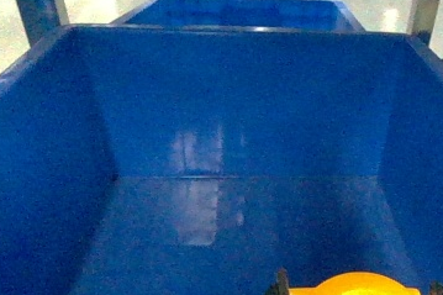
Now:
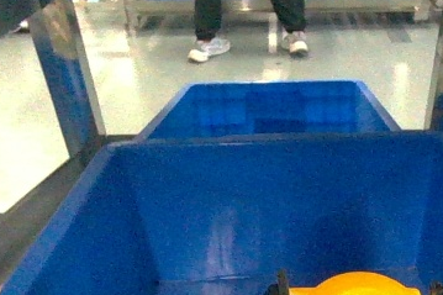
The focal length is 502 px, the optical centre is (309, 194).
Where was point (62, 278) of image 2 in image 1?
[5, 135]
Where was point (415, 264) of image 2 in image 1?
[378, 172]
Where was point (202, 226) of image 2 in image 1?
[164, 121]
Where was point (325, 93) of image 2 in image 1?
[303, 12]
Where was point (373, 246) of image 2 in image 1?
[337, 152]
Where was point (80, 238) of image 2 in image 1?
[28, 103]
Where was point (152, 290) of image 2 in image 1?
[111, 184]
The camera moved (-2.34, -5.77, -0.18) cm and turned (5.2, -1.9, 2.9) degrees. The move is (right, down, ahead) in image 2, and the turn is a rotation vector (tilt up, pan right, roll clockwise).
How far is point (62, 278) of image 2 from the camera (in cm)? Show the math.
Match in image 1: (5, 135)
Lens distortion: small
Corrected for the turn = (5, 135) rotated by (-5.2, 1.9, -2.9) degrees = (27, 196)
Disparity in y = 196 − 278 = -82 px
Pixels from centre = 196 − 194 = 2 px
Depth = (focal length × move down − pixels from centre × move ahead) / disparity = (502 × (-5.77) − 2 × (-0.18)) / (-82) = (-2896.54 − (-0.36)) / (-82) = -2896.18 / (-82) = 35.3 cm
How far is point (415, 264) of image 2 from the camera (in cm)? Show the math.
Match in image 1: (378, 172)
Lens distortion: small
Corrected for the turn = (378, 172) rotated by (-5.2, 1.9, -2.9) degrees = (395, 214)
Disparity in y = 214 − 264 = -50 px
Pixels from centre = 214 − 194 = 20 px
Depth = (focal length × move down − pixels from centre × move ahead) / disparity = (502 × (-5.77) − 20 × (-0.18)) / (-50) = (-2896.54 − (-3.6)) / (-50) = -2892.94 / (-50) = 57.9 cm
